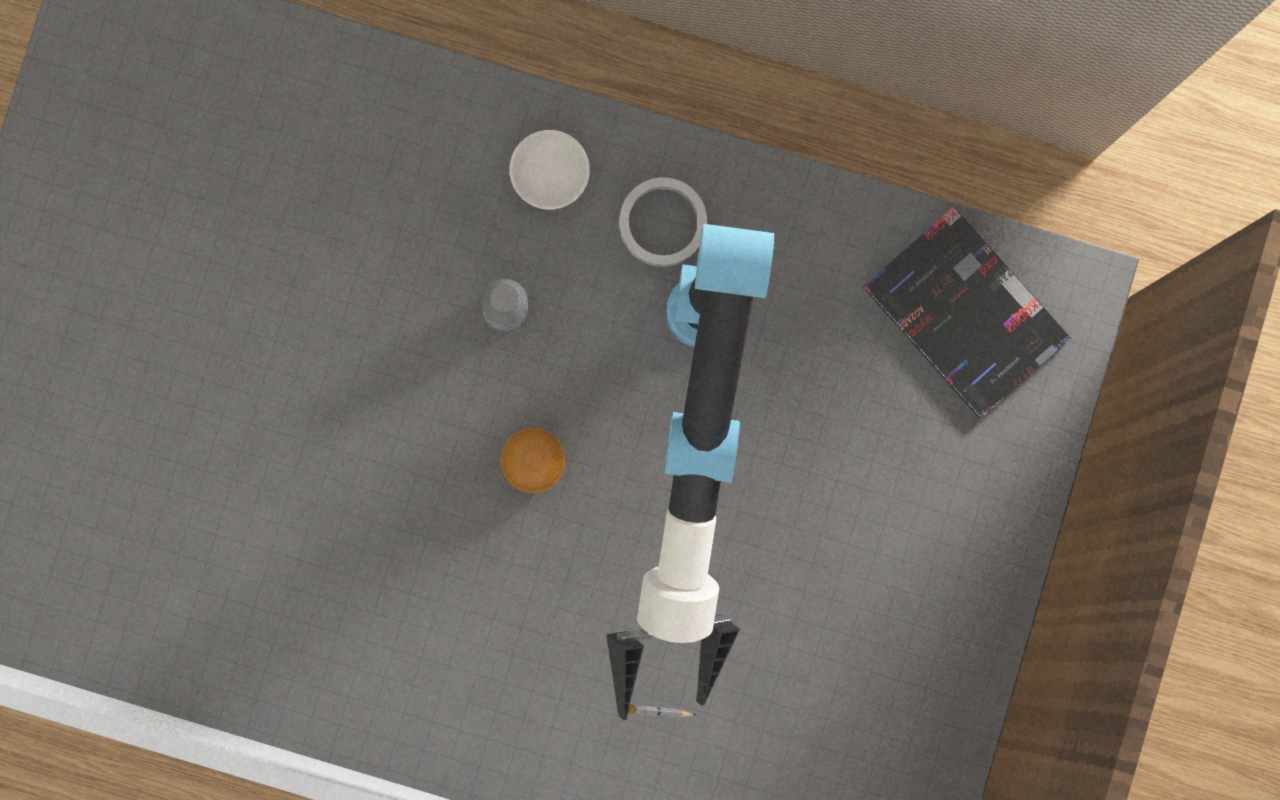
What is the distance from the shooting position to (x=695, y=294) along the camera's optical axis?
3.50m

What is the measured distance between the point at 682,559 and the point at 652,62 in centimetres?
136.5

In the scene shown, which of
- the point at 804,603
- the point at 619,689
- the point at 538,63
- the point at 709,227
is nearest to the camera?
the point at 709,227

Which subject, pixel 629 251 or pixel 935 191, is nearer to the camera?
pixel 629 251

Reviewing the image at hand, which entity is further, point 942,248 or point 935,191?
point 935,191

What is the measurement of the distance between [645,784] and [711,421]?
0.64 meters

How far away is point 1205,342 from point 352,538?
94.6 cm

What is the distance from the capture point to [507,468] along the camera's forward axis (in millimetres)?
3764

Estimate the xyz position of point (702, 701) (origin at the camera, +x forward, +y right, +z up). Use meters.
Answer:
(3.492, 0.063, -0.302)

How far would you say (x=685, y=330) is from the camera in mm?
3798

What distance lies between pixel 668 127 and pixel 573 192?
129 millimetres

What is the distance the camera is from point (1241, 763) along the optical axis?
456.3 centimetres

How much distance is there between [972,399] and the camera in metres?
3.82

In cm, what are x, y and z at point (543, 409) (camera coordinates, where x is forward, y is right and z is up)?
(382.2, -10.6, -1.0)

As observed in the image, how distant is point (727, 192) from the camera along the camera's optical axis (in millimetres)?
3846

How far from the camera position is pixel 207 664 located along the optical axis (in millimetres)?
3790

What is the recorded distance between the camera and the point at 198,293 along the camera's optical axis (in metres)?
3.82
